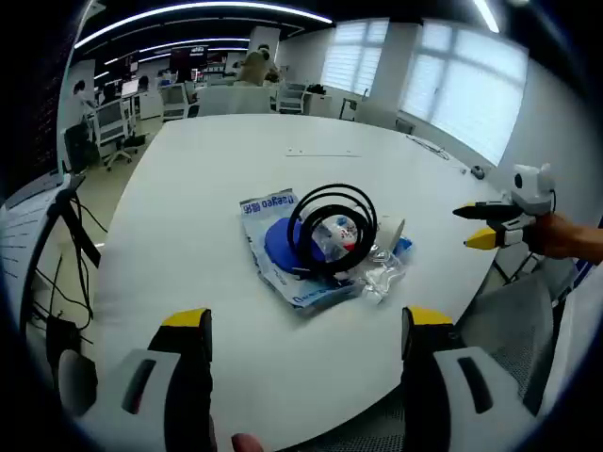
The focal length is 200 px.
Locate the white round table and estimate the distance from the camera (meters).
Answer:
(188, 179), 0.385 meters

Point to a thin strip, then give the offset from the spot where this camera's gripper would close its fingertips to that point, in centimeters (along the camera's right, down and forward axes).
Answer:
[320,155], offset (4.5, -26.6, 47.4)

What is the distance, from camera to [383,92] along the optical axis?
2.547 meters

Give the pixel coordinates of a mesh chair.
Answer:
[528, 310]

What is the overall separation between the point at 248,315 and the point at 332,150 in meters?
0.604

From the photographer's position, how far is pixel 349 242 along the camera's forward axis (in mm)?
258

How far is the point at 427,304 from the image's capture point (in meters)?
0.257

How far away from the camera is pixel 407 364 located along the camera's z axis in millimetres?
65

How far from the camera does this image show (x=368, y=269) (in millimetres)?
251

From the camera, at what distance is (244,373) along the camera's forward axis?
155mm

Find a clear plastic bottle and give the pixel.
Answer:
[381, 268]

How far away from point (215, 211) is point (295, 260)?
0.566 ft

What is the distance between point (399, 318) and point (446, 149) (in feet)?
8.875

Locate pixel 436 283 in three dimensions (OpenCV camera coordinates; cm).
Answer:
(23.2, 10.7, 29.1)

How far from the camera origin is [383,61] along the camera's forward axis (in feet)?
7.526

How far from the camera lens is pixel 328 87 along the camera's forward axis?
353.9 centimetres

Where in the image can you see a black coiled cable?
[332, 231]

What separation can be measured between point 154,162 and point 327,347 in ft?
1.954

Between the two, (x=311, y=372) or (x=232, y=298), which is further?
(x=232, y=298)

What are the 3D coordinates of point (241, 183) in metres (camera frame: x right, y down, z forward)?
(-0.141, -0.089, 0.406)

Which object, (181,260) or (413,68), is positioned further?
(413,68)
